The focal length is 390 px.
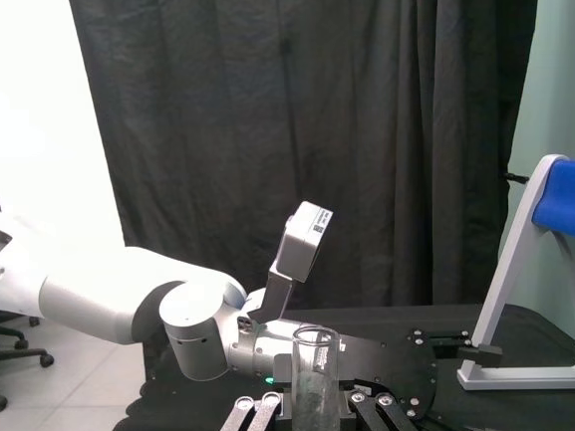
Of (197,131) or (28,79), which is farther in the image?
(28,79)

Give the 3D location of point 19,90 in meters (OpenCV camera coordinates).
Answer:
(-1.367, -0.641, 2.004)

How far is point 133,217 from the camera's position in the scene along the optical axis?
4.316 ft

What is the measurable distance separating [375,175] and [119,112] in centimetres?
84.5

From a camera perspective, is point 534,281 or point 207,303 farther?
point 534,281

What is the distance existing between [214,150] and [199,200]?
17.0 centimetres

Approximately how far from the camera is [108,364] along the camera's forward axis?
1.95m

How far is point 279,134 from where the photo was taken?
1.16 metres

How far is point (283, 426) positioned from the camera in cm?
14.1

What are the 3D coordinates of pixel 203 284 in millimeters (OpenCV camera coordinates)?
(-82, 67, 382)

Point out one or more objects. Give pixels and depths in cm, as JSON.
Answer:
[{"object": "test tube", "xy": [315, 375], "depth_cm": 14.3}]

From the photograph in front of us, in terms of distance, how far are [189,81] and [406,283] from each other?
33.88 inches

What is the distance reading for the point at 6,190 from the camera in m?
2.17

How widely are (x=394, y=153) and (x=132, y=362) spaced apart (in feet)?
5.53

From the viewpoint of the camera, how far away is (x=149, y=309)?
39.1cm

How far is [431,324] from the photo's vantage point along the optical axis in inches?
24.73

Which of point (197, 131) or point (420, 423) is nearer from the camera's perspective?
point (420, 423)

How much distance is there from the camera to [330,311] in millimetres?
704
